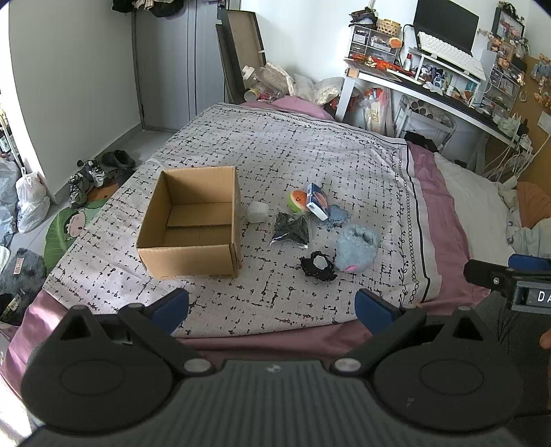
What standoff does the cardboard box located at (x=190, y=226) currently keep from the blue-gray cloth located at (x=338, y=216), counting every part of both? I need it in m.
0.166

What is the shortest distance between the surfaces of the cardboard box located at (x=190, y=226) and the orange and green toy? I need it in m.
0.103

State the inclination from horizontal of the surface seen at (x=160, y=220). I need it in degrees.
84

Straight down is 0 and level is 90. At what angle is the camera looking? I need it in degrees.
43

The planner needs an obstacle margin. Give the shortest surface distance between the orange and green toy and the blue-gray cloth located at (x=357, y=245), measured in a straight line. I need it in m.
0.104

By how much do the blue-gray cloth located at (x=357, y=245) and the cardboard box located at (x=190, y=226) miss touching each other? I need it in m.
0.157

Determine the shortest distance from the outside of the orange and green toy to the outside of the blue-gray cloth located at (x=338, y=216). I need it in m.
0.039

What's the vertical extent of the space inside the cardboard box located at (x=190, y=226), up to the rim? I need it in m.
0.087

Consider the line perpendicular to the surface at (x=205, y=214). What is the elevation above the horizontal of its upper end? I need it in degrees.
87

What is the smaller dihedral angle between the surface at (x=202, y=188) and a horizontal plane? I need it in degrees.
86

